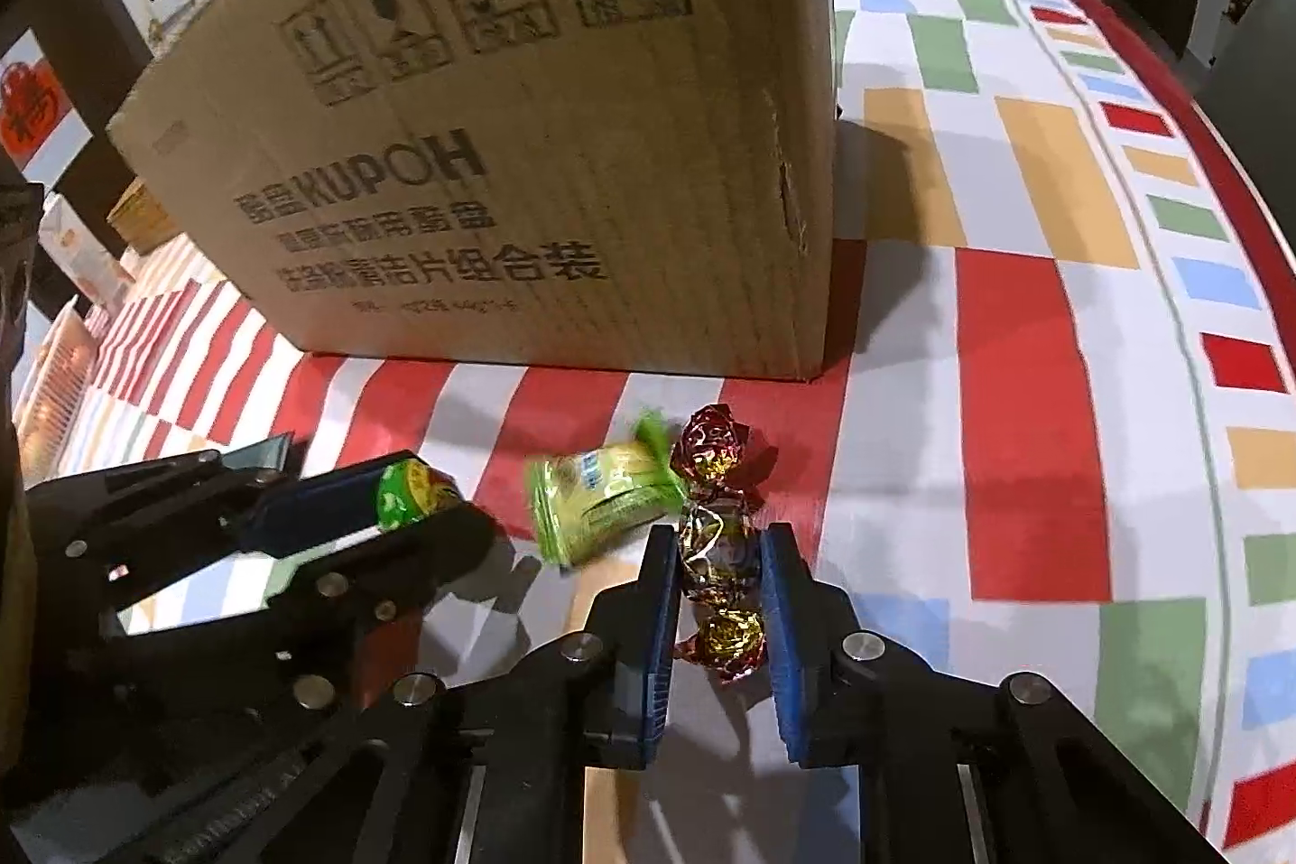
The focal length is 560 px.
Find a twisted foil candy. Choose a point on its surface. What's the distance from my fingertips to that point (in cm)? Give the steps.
Where the fingertips would meet: at (724, 544), depth ≈ 12.9 cm
Twisted foil candy: at (718, 581), depth ≈ 11.1 cm
Forward = object depth − fingertip depth = 11.1 − 12.9 = -1.8 cm
Right of the fingertips ≈ -0.1 cm
Down from the fingertips ≈ 0.3 cm
Straight-line distance = √(forward² + right² + down²) = √((-1.8)² + (-0.1)² + 0.3²) = 1.8 cm
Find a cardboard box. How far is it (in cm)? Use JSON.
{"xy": [513, 97], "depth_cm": 8.2}
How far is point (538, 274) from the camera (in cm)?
12.8
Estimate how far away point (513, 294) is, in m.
0.138
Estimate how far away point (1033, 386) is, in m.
0.144
